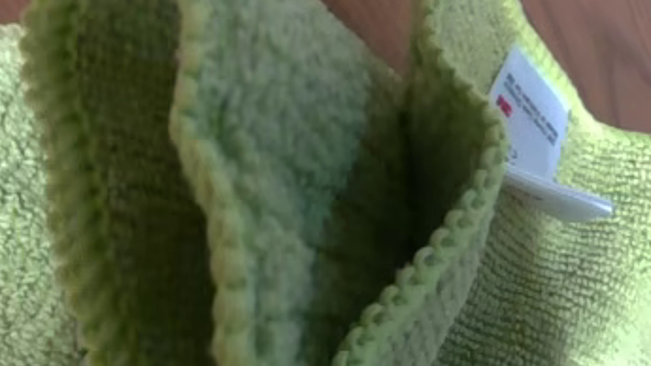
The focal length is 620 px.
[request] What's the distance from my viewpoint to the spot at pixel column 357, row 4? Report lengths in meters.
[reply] Its depth is about 0.262 meters.
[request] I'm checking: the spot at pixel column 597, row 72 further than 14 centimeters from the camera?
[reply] yes
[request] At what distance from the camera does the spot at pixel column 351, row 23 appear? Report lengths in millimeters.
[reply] It's 259 millimeters away.
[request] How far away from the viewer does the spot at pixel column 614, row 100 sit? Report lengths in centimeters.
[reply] Maybe 36.4 centimeters.
